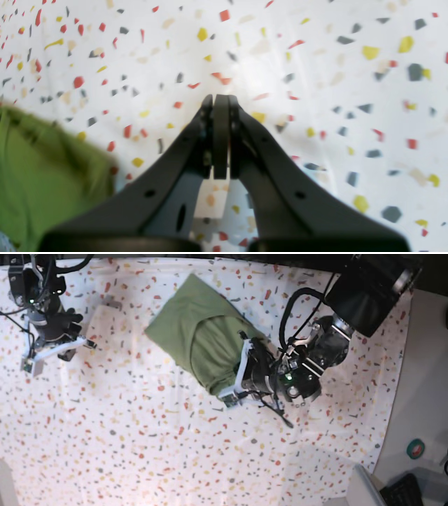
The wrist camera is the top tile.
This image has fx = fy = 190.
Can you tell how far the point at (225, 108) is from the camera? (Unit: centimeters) Looks like 10.0 cm.
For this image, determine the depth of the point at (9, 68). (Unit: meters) 0.228 m, roughly.
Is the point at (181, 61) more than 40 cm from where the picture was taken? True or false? false
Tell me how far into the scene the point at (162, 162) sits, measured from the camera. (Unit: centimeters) About 7.2 cm from the camera.
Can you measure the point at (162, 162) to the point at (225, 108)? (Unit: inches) I get 1.7 in.
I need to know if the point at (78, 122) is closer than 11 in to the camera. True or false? true
